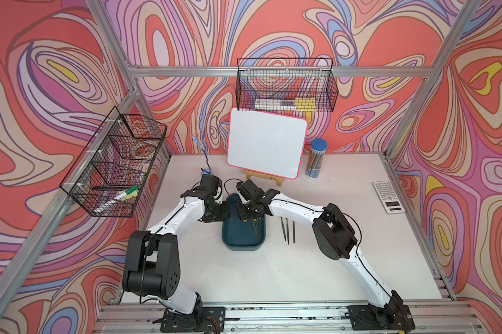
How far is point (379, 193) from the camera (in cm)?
105.2
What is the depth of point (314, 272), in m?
0.849
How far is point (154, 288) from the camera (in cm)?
44.8
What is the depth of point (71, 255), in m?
0.659
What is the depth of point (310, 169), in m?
1.074
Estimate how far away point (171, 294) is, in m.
0.471
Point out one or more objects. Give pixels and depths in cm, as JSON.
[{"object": "yellow box in basket", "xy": [301, 106], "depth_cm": 84.4}, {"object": "white board with pink frame", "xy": [276, 148], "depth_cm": 102.0}]
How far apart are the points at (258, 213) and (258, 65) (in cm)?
58.4
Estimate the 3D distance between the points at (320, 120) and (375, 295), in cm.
76.7
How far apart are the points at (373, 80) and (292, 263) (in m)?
0.817
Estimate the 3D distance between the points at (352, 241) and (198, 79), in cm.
84.2
